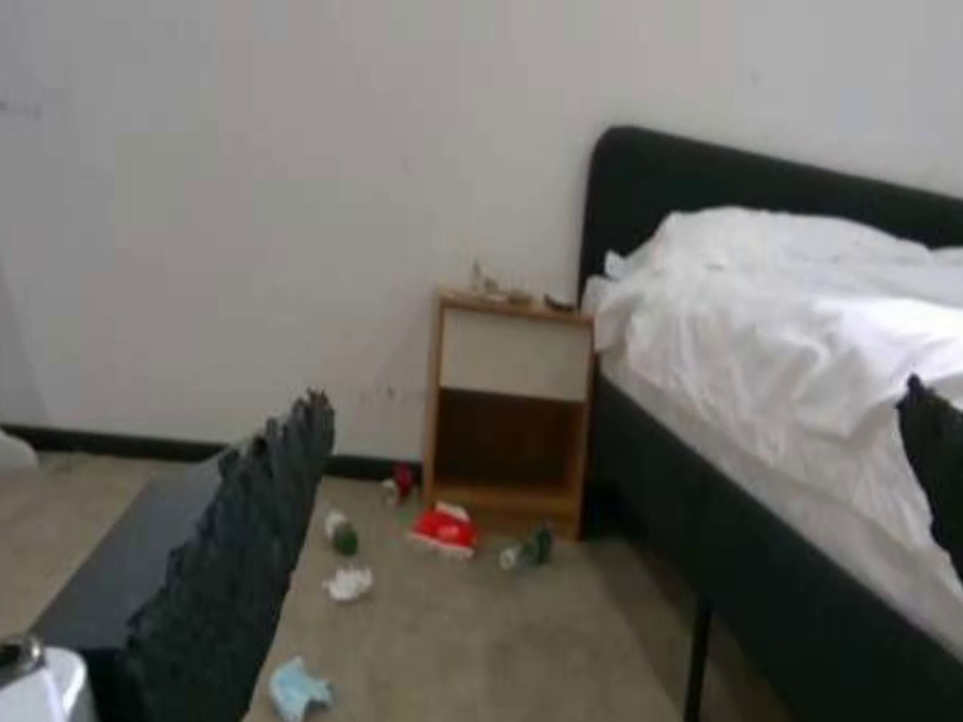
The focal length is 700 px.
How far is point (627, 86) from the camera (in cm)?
199.6
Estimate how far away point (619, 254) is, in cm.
202.2
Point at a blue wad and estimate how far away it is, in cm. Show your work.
Location: (300, 691)
Endpoints: (276, 712), (314, 675)
Span in pixels = sqrt((314 - 276)^2 + (712 - 675)^2) = 53 px
True span ≈ 7.9 cm
Depth = focal length * true span / span in pixels = 700 * 7.9 / 53 = 104.3 cm
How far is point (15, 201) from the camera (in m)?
1.722
